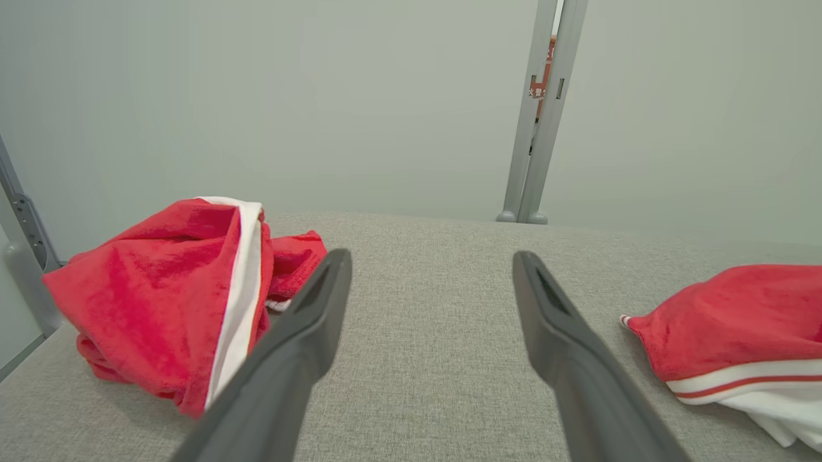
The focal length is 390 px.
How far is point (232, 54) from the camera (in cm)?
64.6
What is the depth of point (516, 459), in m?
0.21
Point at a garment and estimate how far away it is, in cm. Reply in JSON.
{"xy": [161, 293], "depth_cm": 23.3}
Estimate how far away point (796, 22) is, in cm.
61.7
